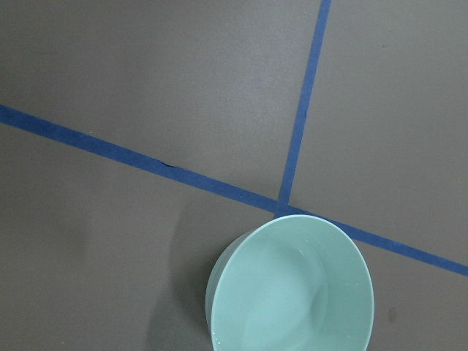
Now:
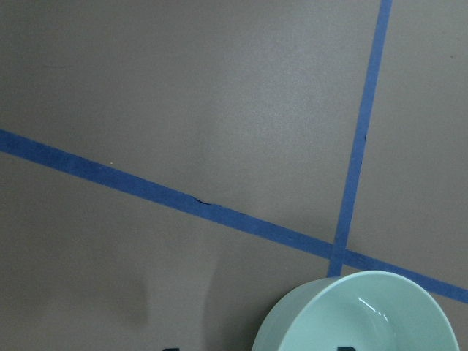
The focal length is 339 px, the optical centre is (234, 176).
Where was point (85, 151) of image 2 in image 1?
[69, 122]
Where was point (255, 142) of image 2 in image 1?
[212, 116]
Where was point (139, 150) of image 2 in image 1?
[113, 122]
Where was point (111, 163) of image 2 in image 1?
[90, 132]
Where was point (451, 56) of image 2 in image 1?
[383, 46]
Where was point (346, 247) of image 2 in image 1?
[289, 203]
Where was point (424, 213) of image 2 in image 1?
[355, 177]
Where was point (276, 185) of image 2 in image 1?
[230, 152]
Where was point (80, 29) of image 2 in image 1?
[62, 21]
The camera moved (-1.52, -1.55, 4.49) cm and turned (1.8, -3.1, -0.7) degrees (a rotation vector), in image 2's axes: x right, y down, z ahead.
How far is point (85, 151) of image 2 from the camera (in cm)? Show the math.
In image 1: (69, 122)
Lens distortion: small
Without the rotation = (69, 122) rotated by (-1.8, 3.1, 0.7) degrees = (92, 132)
Shift in y = 132 − 151 = -19 px
Pixels from centre = 132 − 176 = -44 px
Depth = (focal length × move down − pixels from centre × move ahead) ÷ shift = (339 × (-1.55) − (-44) × 4.49) ÷ (-19) = (-525.45 − (-197.56)) ÷ (-19) = -327.89 ÷ (-19) = 17.3 cm
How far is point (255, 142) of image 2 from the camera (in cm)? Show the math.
In image 1: (212, 116)
Lens distortion: small
Without the rotation = (212, 116) rotated by (-1.8, 3.1, 0.7) degrees = (231, 127)
Shift in x = 231 − 255 = -24 px
Pixels from centre = 231 − 234 = -3 px
Depth = (focal length × move right − pixels from centre × move ahead) ÷ shift = (339 × (-1.52) − (-3) × 4.49) ÷ (-24) = (-515.28 − (-13.47)) ÷ (-24) = -501.81 ÷ (-24) = 20.9 cm
